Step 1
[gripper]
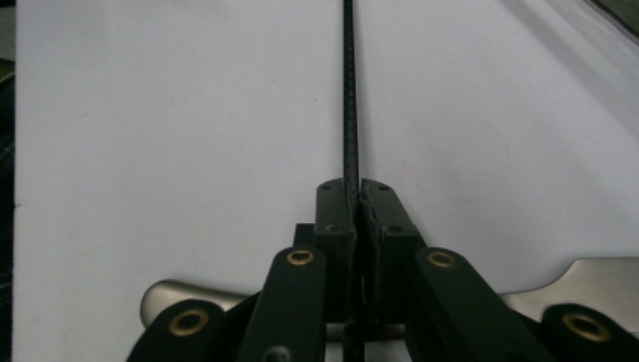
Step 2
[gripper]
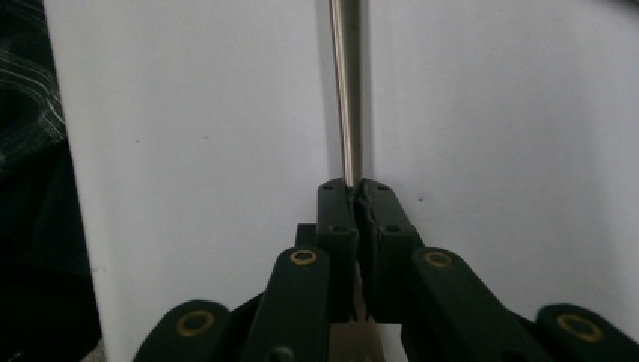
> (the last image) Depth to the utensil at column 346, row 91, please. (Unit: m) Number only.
0.104
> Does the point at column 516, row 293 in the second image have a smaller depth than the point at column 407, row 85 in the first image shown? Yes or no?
yes
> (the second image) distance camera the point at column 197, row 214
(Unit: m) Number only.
0.126
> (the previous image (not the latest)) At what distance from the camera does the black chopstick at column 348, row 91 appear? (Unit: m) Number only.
0.137
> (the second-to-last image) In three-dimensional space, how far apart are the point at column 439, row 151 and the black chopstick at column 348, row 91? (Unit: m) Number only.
0.044
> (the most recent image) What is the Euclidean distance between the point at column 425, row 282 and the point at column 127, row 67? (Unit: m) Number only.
0.132
